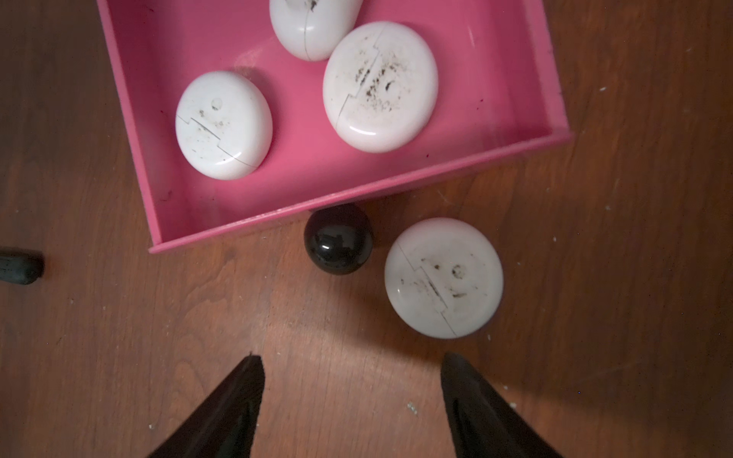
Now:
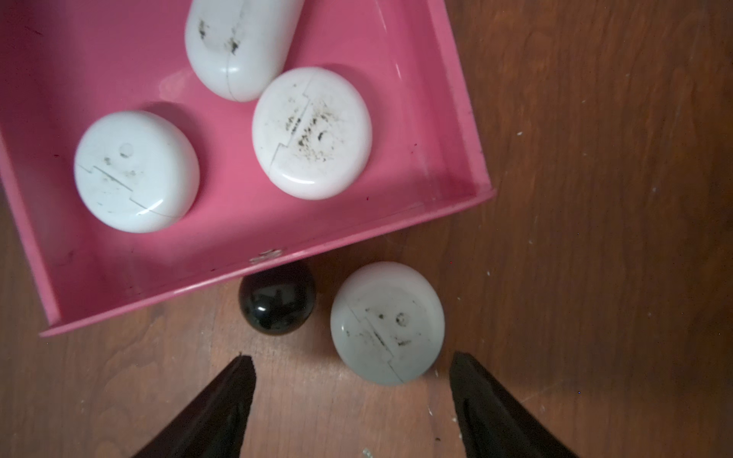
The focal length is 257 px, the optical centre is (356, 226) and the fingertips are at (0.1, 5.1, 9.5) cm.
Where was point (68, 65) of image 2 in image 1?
[173, 37]
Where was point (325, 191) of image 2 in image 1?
[388, 144]
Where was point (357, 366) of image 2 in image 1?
[409, 314]
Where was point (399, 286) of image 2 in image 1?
[457, 238]
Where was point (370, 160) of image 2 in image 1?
[434, 114]
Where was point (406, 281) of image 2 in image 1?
[464, 235]
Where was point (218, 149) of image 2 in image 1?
[289, 109]
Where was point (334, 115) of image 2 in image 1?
[402, 66]
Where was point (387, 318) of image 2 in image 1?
[443, 269]
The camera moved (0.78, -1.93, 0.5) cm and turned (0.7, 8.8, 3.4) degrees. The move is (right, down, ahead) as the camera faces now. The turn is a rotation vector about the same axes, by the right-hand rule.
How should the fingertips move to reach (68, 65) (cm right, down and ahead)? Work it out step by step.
Match in image 1: (173, 37)
Lens distortion: small, but non-square pixels can throw off triangulation
Depth by eye ≈ 12.7 cm
Right of the camera ≈ -14.3 cm
Down from the camera ≈ -7.5 cm
Offset = (right, down, depth) - fingertips = (-14.3, -7.5, 12.7) - (0.1, 5.1, 9.5) = (-14.4, -12.6, 3.2) cm
Would closing now pinch that exact spot? no
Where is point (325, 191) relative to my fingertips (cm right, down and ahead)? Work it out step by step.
Match in image 1: (388, 144)
Lens distortion: small
With the camera's turn undone = (388, 144) rotated by (-0.7, -8.8, -3.4) degrees = (344, 147)
Disparity in y = 147 - 191 = -44 px
Pixels from centre = 147 - 226 = -79 px
Depth = (focal length × move down - pixels from centre × move ahead) / disparity = (257 × (-1.93) - (-79) × 0.5) / (-44) = (-496.01 - (-39.5)) / (-44) = -456.51 / (-44) = 10.4 cm
Right of the camera = (x - centre x) × depth / focal length = (325 - 356) × 10.4 / 257 = -1.3 cm
Down from the camera = (y - centre y) × depth / focal length = (191 - 226) × 10.4 / 257 = -1.4 cm
Offset = (right, down, depth) - fingertips = (-1.3, -1.4, 10.4) - (0.1, 5.1, 9.5) = (-1.4, -6.5, 0.9) cm
Would closing now pinch that exact spot? no
